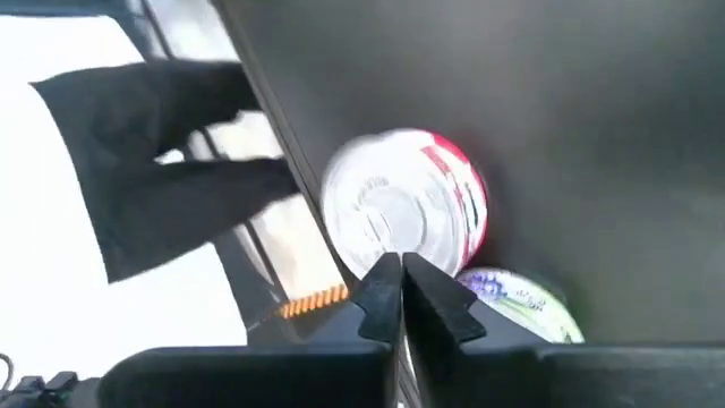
Q: am i right that pixel <514, 104> is further from camera than pixel <407, 333>
(Y/N)
A: Y
Q: Distance of pixel <435, 229> relative to pixel <397, 305>? Answer in a sentence.
A: In the real scene, pixel <397, 305> and pixel <435, 229> are separated by 4 inches, point to point.
Q: From where this photo was taken, how far away is pixel <611, 312>? Answer in a sentence.
A: The distance between the lens and pixel <611, 312> is 7 inches.
Q: Can you tell if pixel <397, 305> is closer to the camera than pixel <565, 188>? (Y/N)
A: Y
Q: how far away is pixel <429, 96> from the camera in this shot
Answer in a sentence.
A: Pixel <429, 96> appears at a camera distance of 8 inches.
Q: I need to know: is pixel <435, 229> over 10 inches from the camera? (Y/N)
A: N
Q: How much is the distance from pixel <429, 96> to pixel <565, 188>? Answer in a sentence.
A: distance from pixel <429, 96> to pixel <565, 188> is roughly 3 inches
